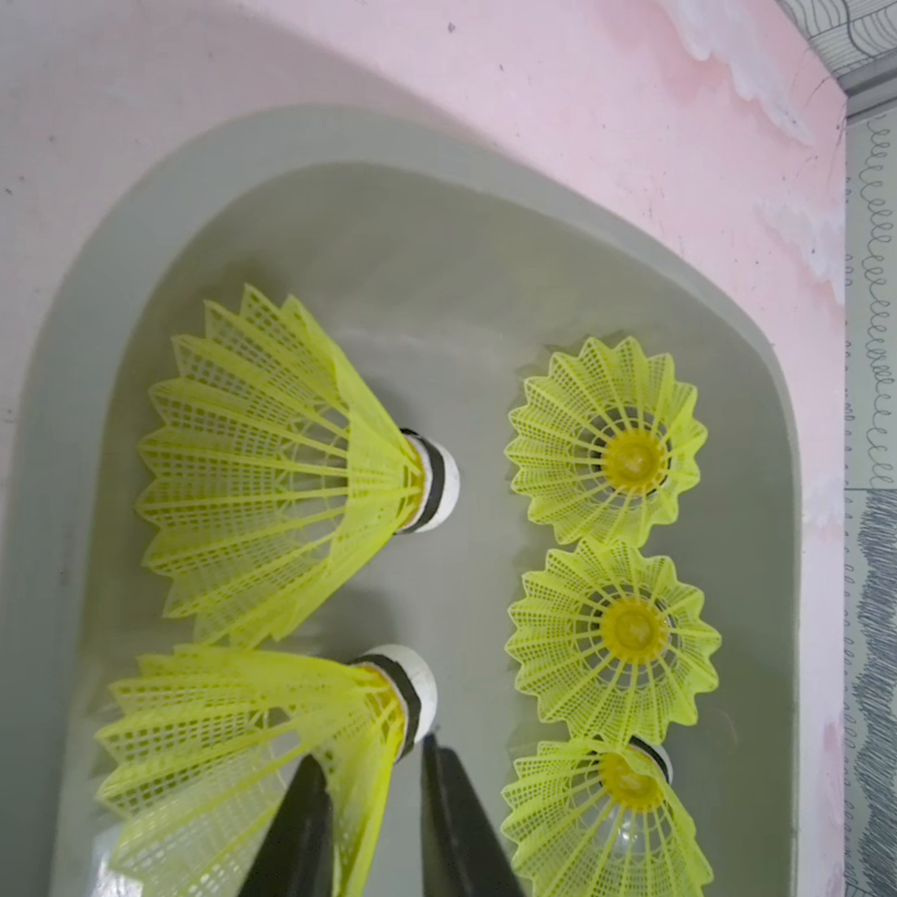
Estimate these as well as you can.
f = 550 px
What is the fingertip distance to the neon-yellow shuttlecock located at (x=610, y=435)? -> 14.2 cm
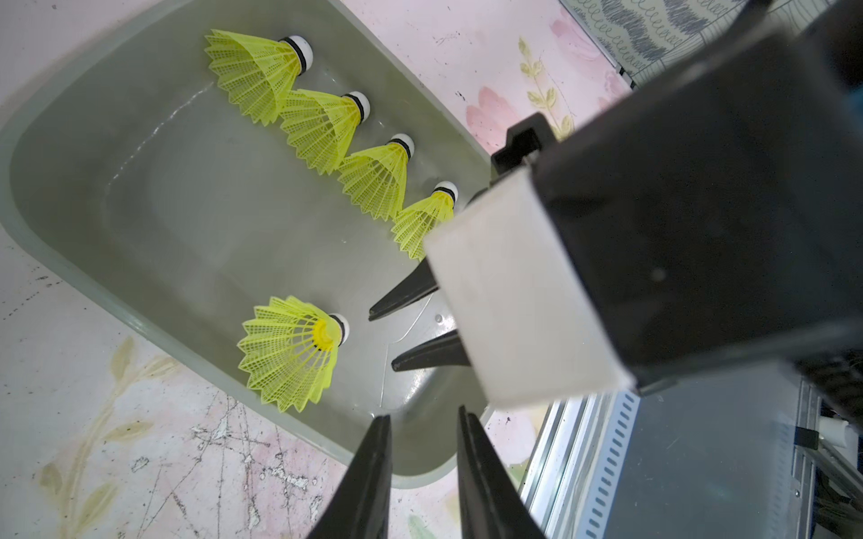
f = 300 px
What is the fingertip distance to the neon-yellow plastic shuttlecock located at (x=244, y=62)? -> 28.6 cm
